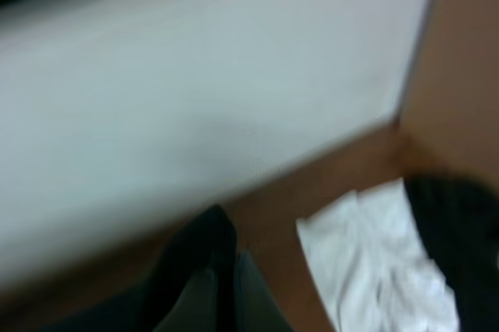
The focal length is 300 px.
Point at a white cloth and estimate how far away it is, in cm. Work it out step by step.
Pixel: (385, 294)
Opposite edges: (321, 298), (425, 252)
Size in pixels = √((425 − 321)² + (298 − 252)²) = 114 px
True size ≈ 15.6 cm
Depth = focal length × true size / size in pixels = 300 × 15.6 / 114 = 41.1 cm
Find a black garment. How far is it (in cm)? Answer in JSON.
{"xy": [472, 226], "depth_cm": 41.3}
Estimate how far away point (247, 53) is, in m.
0.365
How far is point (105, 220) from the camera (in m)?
0.454
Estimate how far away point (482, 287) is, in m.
0.367
